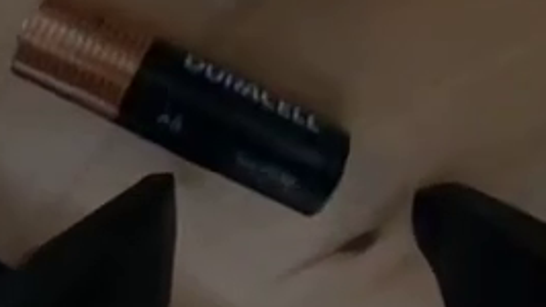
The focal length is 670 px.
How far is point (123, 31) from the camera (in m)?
0.089
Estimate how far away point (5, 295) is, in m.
0.065
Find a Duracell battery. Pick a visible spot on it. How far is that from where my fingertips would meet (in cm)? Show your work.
Where the fingertips would meet: pixel (301, 204), depth ≈ 11.0 cm
Duracell battery: pixel (146, 82), depth ≈ 8.7 cm
Forward = object depth − fingertip depth = 8.7 − 11.0 = -2.3 cm
Right of the fingertips ≈ -2.2 cm
Down from the fingertips ≈ -2.0 cm
Distance = √(forward² + right² + down²) = √((-2.3)² + (-2.2)² + (-2.0)²) = 3.8 cm
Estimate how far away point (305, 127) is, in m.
0.089
